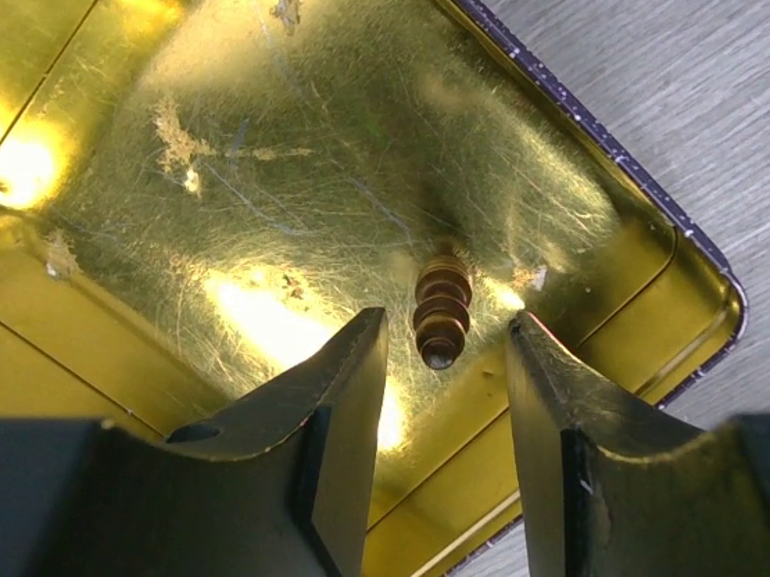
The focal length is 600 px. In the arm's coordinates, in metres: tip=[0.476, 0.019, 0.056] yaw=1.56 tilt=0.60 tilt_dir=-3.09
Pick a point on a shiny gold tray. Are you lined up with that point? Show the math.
Shiny gold tray: at (218, 106)
Where the gripper would land if lowered vertically: (442, 324)
Offset right in the image ≈ -0.065 m
Offset up in the image ≈ 0.051 m
Image right, in the arm's axes = (cos(yaw), sin(yaw)) = (cos(1.56), sin(1.56)) = (0.011, 1.000)
Image up, in the arm's axes = (-sin(yaw), cos(yaw)) = (-1.000, 0.011)
Move = offset right * image right + offset up * image up = -0.065 * (0.011, 1.000) + 0.051 * (-1.000, 0.011) = (-0.052, -0.064) m
Goal = tip + move = (0.476, 0.019) + (-0.052, -0.064) = (0.424, -0.045) m
Length of the move = sqrt((-0.052)^2 + (-0.064)^2) = 0.082 m
Lined up (within 0.02 m)? 0.082 >= 0.02, so no
